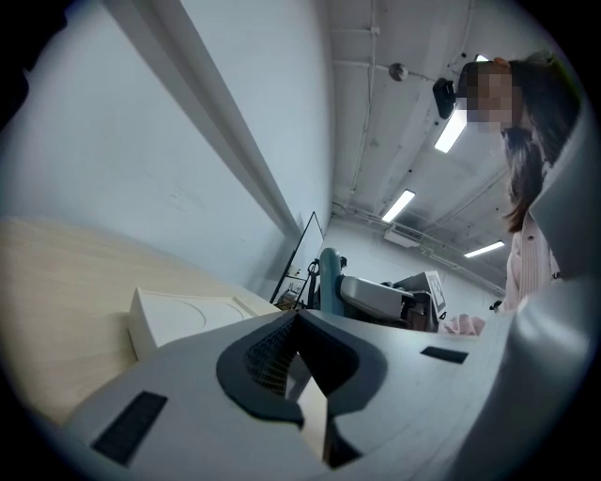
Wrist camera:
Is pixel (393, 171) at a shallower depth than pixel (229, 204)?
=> no
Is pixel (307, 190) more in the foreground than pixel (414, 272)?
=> yes
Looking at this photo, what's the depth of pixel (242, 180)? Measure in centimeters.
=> 94 centimetres
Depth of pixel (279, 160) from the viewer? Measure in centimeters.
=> 97 centimetres
